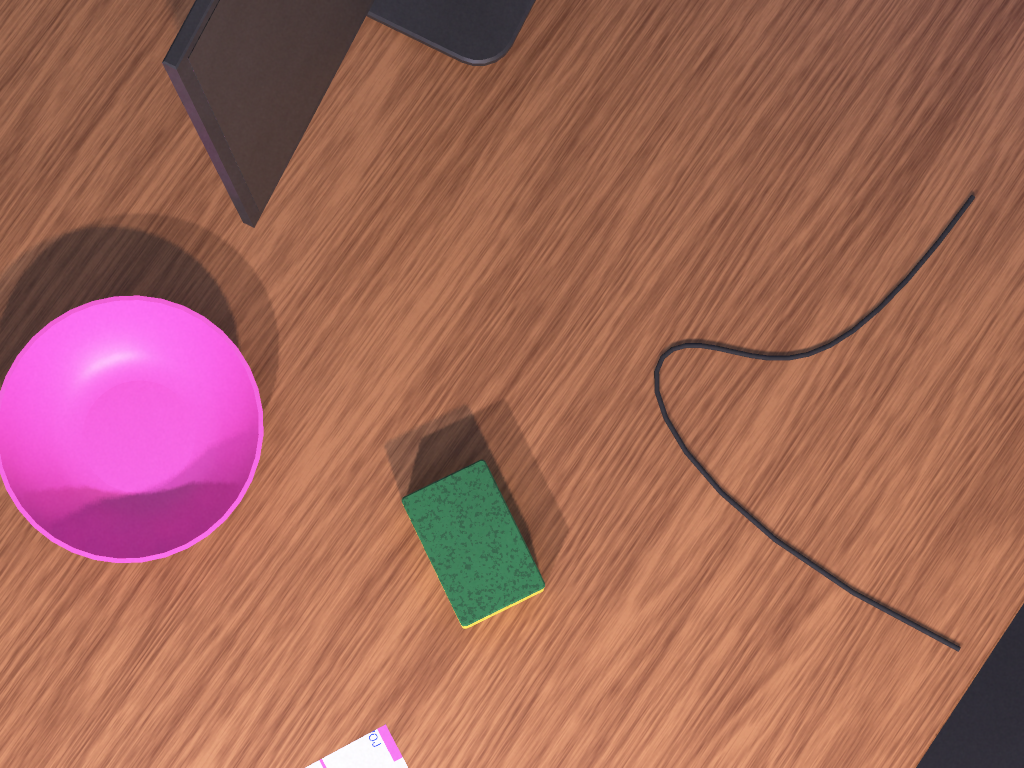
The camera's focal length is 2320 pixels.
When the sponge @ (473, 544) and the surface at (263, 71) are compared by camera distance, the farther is the sponge @ (473, 544).
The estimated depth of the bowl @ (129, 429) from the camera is 1.53 metres.
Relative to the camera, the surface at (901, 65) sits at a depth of 1.58 metres.
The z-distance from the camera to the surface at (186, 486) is 1.53 metres.
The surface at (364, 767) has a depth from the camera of 1.50 metres.
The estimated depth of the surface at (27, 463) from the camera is 1.51 metres.
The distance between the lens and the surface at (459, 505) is 1.49 metres.
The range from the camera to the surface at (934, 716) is 1.51 metres.
